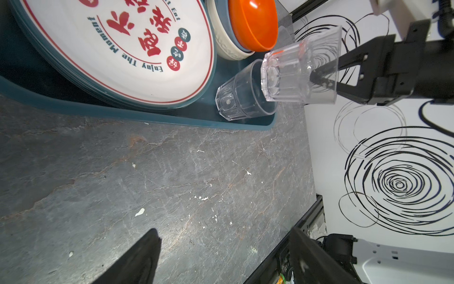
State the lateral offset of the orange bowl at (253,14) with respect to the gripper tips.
5 centimetres to the right

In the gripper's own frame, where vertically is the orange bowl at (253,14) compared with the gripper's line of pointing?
15 centimetres up

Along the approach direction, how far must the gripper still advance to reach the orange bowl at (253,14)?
28 centimetres

